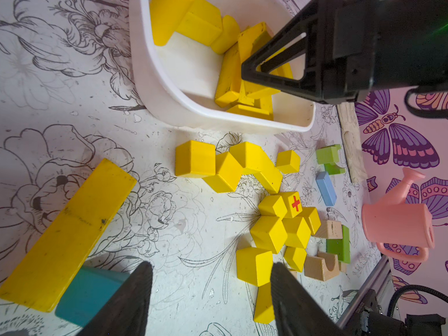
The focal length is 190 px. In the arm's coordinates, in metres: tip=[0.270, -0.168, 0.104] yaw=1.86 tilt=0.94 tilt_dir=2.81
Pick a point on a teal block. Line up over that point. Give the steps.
Teal block: at (87, 292)
Where the gripper would land: (143, 248)
Gap right in the picture ≈ -0.039 m
Gap up in the picture ≈ -0.023 m
Picture right, in the arm's axes = (cos(yaw), sin(yaw)) = (cos(1.86), sin(1.86)) = (-0.285, 0.958)
Picture up, in the arm's axes = (-sin(yaw), cos(yaw)) = (-0.958, -0.285)
Move = gap right · picture right + gap up · picture up = -0.039 · (-0.285, 0.958) + (-0.023) · (-0.958, -0.285) = (0.033, -0.031) m
New position = tip + move = (0.270, -0.168) + (0.033, -0.031) = (0.303, -0.199) m
Distance to move = √(0.033² + (-0.031)²) = 0.045 m
Lined up before the move (within 0.02 m)? 0.045 ≥ 0.02, so no
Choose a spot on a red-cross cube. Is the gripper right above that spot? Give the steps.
Red-cross cube: at (293, 202)
Where the gripper would land: (143, 248)
Gap right in the picture ≈ 0.193 m
Gap up in the picture ≈ 0.042 m
Picture right, in the arm's axes = (cos(yaw), sin(yaw)) = (cos(1.86), sin(1.86)) = (-0.285, 0.958)
Picture up, in the arm's axes = (-sin(yaw), cos(yaw)) = (-0.958, -0.285)
Move = gap right · picture right + gap up · picture up = 0.193 · (-0.285, 0.958) + 0.042 · (-0.958, -0.285) = (-0.095, 0.173) m
New position = tip + move = (0.270, -0.168) + (-0.095, 0.173) = (0.175, 0.005) m
Distance to move = √((-0.095)² + 0.173²) = 0.197 m
Lined up (within 0.02 m)? 0.197 ≥ 0.02, so no
